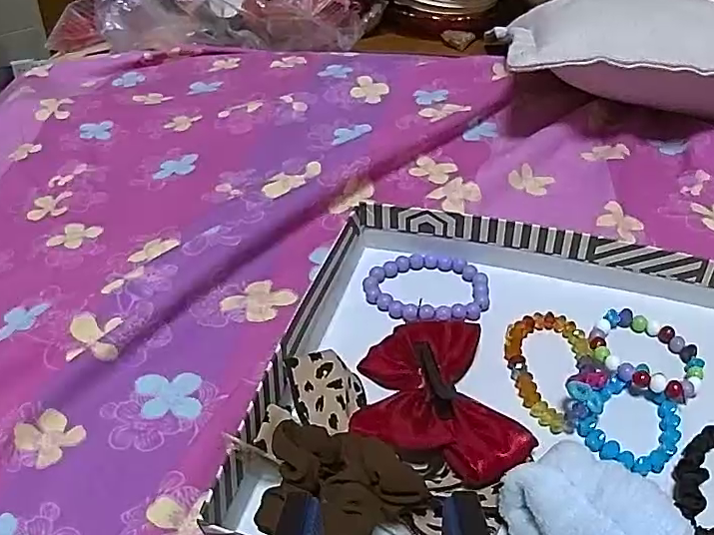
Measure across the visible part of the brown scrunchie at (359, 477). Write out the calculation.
Real size ≈ 5.6 cm
Edges: (282, 477), (421, 506)
Apparent size = √((421 - 282)² + (506 - 477)²) = 142 px
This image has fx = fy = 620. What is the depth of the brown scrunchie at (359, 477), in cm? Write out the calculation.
Distance from the camera = focal length × real size / apparent size = 620 × 5.6 / 142 = 24.5 cm
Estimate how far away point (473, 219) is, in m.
0.36
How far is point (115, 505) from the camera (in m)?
0.28
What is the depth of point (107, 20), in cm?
67.0
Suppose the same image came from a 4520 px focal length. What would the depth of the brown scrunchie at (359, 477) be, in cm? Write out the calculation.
Distance from the camera = focal length × real size / apparent size = 4520 × 5.6 / 142 = 178.3 cm
